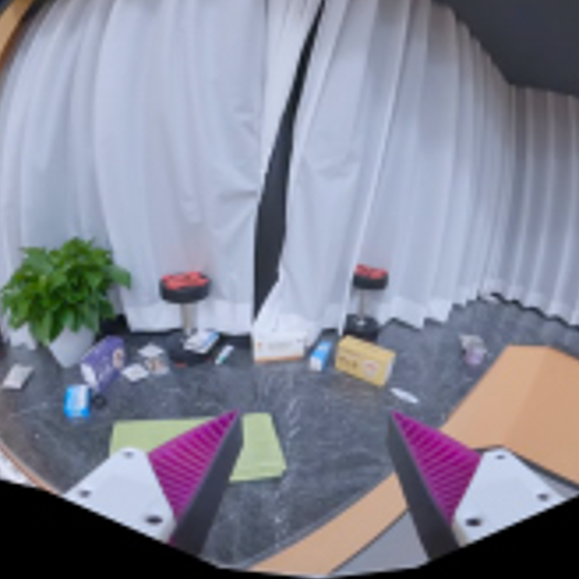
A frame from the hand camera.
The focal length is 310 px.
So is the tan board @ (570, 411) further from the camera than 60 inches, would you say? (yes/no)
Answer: No
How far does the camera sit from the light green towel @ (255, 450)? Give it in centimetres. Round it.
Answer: About 61 centimetres.
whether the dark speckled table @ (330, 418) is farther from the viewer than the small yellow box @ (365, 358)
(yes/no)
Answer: No
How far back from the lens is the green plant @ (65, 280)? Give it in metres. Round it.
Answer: Estimated at 0.64 metres.
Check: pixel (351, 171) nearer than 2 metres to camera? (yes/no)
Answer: Yes
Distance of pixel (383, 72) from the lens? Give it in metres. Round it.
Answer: It's 0.79 metres away.
